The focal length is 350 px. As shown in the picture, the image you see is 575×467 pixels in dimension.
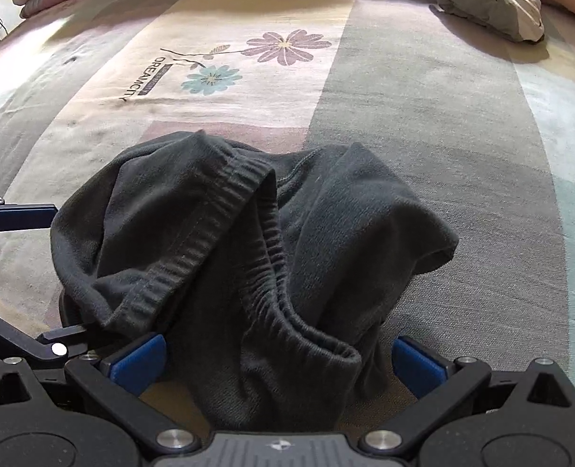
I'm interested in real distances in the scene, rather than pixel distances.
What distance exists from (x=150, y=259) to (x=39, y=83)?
0.565 meters

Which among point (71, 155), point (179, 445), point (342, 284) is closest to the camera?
point (179, 445)

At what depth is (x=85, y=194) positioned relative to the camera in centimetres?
20.1

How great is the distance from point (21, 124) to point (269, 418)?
1.774ft

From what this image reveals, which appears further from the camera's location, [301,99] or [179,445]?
[301,99]

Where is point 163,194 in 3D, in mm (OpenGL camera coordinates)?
(-62, 20, -168)

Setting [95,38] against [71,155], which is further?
[95,38]

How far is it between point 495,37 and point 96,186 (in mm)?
569

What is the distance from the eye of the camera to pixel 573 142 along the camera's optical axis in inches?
11.56

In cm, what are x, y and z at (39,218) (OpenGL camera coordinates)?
(-17.2, 1.4, -20.1)

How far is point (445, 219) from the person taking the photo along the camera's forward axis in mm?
255

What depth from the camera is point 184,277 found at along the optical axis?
15.8 centimetres

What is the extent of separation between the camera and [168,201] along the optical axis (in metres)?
0.167

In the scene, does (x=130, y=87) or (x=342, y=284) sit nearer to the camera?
(x=342, y=284)

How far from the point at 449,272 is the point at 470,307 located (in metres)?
0.030

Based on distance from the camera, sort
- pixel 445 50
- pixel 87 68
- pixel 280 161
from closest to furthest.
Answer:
pixel 280 161, pixel 445 50, pixel 87 68

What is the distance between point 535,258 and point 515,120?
174mm

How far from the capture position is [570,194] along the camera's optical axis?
0.257 m

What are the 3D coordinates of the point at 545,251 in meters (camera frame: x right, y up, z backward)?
(0.210, -0.011, -0.231)

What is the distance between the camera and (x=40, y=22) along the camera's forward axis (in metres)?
0.754

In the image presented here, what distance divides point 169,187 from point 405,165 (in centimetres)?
20.1

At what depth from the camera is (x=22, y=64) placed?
567 millimetres

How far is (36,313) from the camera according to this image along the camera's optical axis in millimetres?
245
